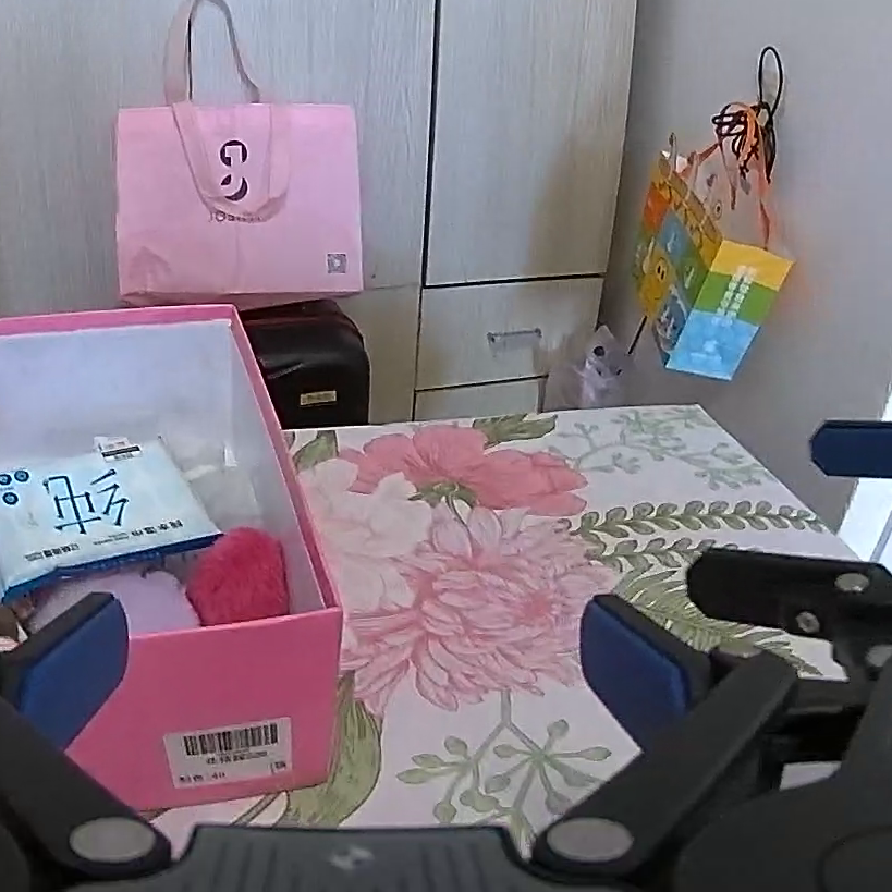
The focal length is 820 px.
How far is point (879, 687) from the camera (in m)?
0.078
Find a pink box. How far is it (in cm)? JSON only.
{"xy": [49, 385], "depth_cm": 50.6}
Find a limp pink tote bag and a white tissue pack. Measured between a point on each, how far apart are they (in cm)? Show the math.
Limp pink tote bag: at (236, 203), depth ≈ 100.8 cm
White tissue pack: at (61, 516), depth ≈ 38.5 cm
Offset in the image plane ≈ 32.1 cm
Depth offset = 100.8 - 38.5 = 62.3 cm
Total distance = √(offset in the image plane² + depth offset²) = √(32.1² + 62.3²) = 70.1 cm
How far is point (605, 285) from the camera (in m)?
1.385
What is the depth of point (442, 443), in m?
0.590
